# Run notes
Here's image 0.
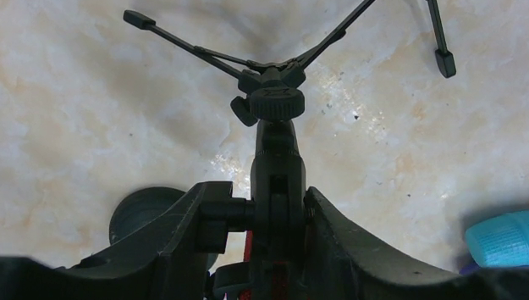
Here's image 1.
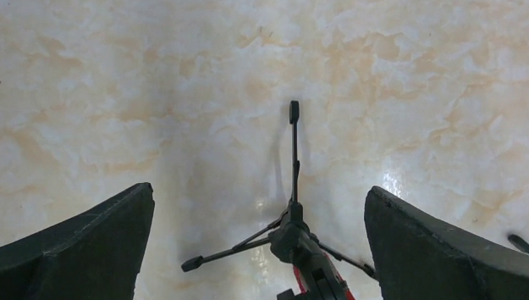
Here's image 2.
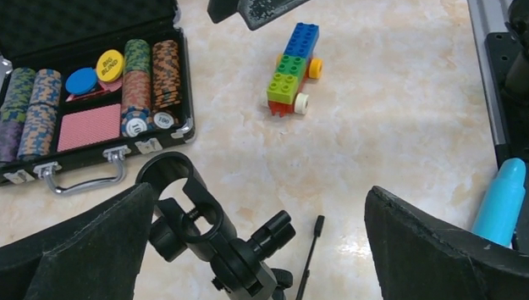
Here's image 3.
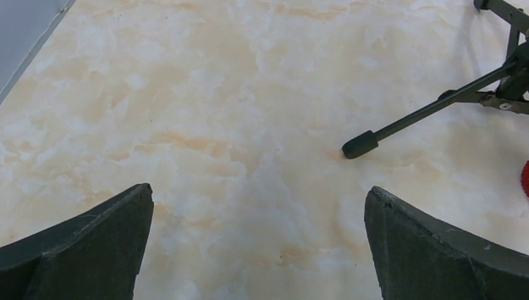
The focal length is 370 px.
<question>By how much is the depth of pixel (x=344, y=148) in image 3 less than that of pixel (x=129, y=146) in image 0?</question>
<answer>9.1 centimetres.</answer>
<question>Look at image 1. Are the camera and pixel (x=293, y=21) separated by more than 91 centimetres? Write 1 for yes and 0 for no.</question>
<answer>0</answer>
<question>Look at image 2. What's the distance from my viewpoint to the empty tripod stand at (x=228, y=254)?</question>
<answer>Approximately 13.6 centimetres.</answer>
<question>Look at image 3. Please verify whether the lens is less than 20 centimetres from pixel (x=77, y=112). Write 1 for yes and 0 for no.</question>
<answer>0</answer>
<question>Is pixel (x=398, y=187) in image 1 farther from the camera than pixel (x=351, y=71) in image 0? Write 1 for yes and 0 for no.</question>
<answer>1</answer>
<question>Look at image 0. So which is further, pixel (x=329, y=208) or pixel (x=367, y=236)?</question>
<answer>Pixel (x=329, y=208).</answer>
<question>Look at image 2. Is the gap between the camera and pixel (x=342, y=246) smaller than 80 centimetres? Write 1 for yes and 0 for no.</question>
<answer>1</answer>
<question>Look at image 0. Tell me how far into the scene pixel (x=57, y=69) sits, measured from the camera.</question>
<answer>Approximately 29.6 centimetres.</answer>
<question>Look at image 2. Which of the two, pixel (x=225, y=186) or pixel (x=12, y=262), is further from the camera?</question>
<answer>Pixel (x=225, y=186).</answer>
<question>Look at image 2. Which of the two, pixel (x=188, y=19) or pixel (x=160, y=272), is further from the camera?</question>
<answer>Pixel (x=188, y=19).</answer>
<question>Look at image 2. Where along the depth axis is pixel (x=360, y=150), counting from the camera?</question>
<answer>Approximately 45.0 centimetres.</answer>
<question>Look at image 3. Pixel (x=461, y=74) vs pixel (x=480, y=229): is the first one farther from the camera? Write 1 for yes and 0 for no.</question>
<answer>1</answer>
